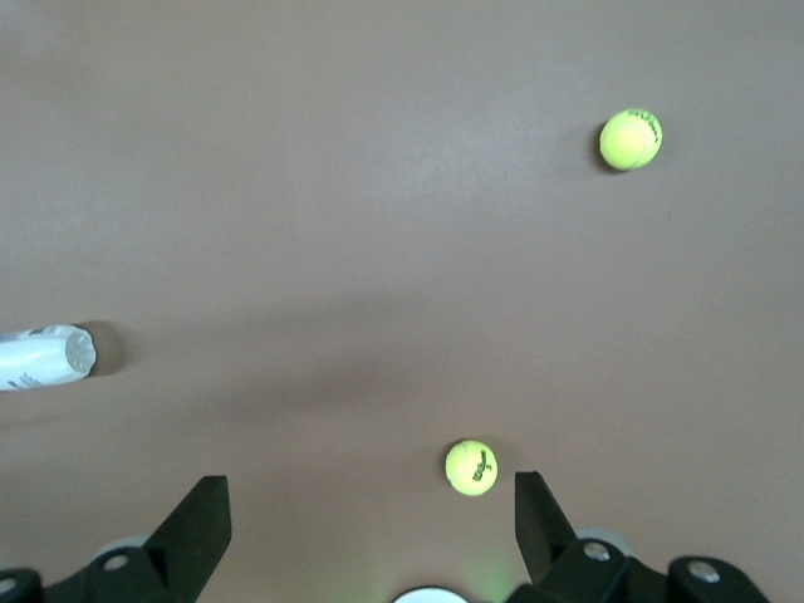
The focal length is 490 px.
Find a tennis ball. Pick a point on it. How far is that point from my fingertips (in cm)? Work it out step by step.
Where the fingertips would meet: at (373, 480), depth: about 16.4 cm
Tennis ball: at (632, 132), depth: about 55.0 cm
Forward = object depth - fingertip depth = 55.0 - 16.4 = 38.6 cm
Right of the fingertips: about 27.0 cm
Down from the fingertips: about -25.5 cm
Distance = sqrt(forward^2 + right^2 + down^2) = sqrt(38.6^2 + 27.0^2 + (-25.5)^2) = 53.6 cm
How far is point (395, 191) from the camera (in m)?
0.61
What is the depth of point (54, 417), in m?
0.67
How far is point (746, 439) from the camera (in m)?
0.67
